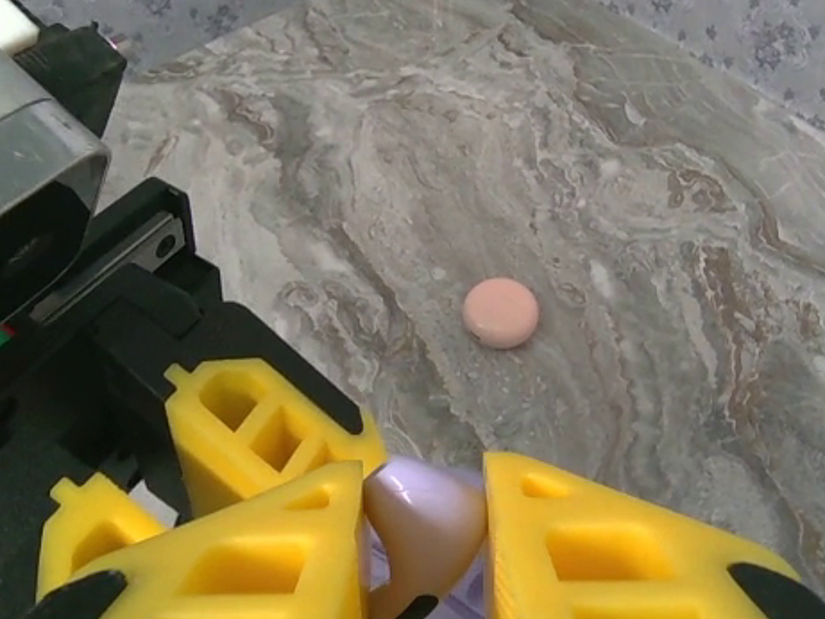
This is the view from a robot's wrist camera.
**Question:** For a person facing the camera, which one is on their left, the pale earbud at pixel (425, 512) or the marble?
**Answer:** the marble

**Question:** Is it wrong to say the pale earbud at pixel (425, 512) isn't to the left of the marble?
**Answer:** yes

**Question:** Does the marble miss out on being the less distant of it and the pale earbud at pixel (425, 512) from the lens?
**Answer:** yes

